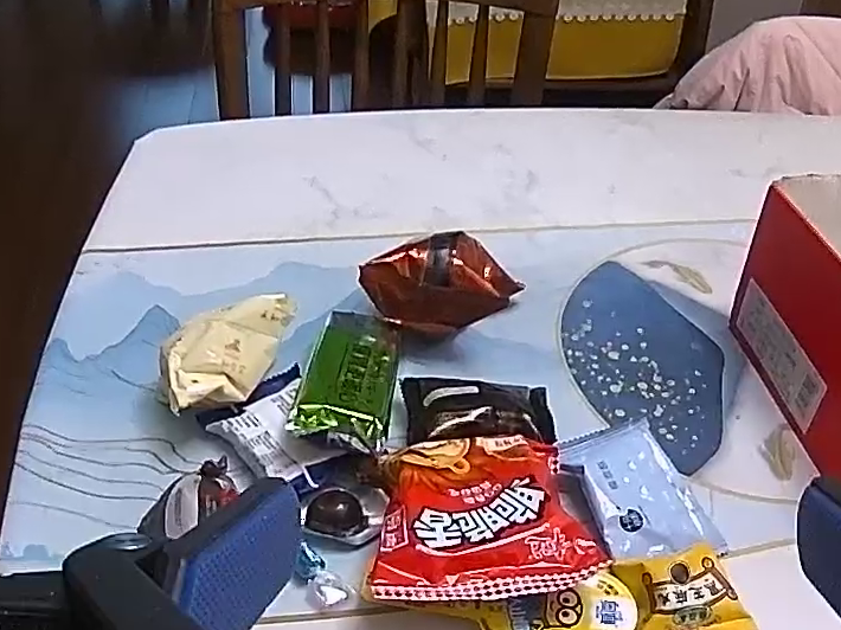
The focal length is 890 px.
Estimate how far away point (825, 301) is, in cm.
46.4
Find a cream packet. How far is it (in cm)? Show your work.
Position in the image: (223, 349)
Endpoints: (215, 308), (245, 399)
Size in pixels = sqrt((245 - 215)**2 + (399 - 308)**2) = 96 px
Physical size ~ 4.8 cm
Distance = focal length * physical size / size in pixels = 890 * 4.8 / 96 = 44.5 cm
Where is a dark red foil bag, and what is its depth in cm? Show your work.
Position in the image: (438, 278)
Endpoints: (378, 312), (493, 258)
Size in pixels = sqrt((493 - 378)**2 + (312 - 258)**2) = 127 px
Physical size ~ 7.2 cm
Distance = focal length * physical size / size in pixels = 890 * 7.2 / 127 = 50.5 cm
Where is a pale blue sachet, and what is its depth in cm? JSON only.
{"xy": [640, 490], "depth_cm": 42.4}
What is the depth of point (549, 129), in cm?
75.7
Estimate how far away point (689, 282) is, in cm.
60.6
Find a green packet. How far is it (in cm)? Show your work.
Position in the image: (345, 378)
Endpoints: (303, 368), (395, 394)
Size in pixels = sqrt((395 - 303)**2 + (394 - 368)**2) = 96 px
Physical size ~ 4.9 cm
Distance = focal length * physical size / size in pixels = 890 * 4.9 / 96 = 45.4 cm
